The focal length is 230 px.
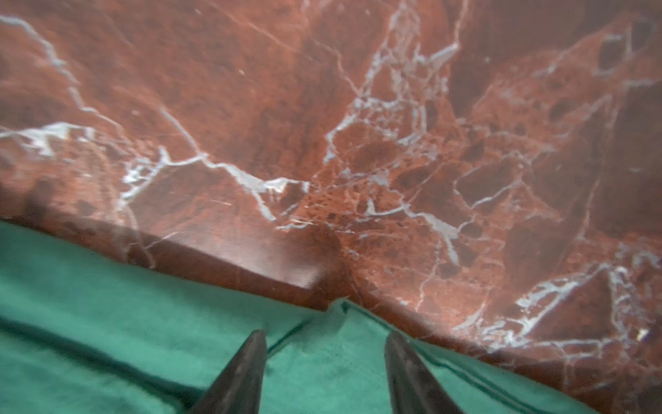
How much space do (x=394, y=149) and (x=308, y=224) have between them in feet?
0.156

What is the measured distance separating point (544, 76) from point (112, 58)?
6.68 inches

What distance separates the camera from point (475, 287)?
114 millimetres

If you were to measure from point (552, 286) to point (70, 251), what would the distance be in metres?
0.221

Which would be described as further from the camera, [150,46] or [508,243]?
[508,243]

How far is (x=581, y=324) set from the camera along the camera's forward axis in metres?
0.119

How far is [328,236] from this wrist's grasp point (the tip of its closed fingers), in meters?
0.040

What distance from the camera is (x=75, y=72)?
3.53 inches

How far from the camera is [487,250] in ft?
0.359

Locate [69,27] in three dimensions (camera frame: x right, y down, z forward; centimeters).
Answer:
(-9.4, -6.3, 8.7)

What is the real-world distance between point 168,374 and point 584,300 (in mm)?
205

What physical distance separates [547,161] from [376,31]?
3.53 inches

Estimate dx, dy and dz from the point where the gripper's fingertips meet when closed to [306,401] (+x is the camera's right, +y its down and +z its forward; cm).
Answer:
(-0.7, 4.1, 2.3)

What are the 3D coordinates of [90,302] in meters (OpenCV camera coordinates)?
(-0.096, 0.036, 0.096)

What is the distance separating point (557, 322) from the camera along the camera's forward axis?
0.119m

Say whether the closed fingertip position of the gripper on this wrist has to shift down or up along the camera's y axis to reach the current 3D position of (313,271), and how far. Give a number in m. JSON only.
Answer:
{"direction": "up", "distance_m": 0.023}

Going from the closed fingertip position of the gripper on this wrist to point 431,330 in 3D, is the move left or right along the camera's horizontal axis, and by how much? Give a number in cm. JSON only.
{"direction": "right", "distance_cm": 5.6}

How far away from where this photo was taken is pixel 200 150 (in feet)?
0.318

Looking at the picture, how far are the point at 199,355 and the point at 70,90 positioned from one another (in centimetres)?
11.4

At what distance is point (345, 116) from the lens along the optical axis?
9.6cm

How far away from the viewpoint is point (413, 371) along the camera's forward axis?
0.230 ft

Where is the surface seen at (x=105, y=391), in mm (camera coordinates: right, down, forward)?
(-102, 80, 109)

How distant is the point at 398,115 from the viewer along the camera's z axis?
0.315 ft
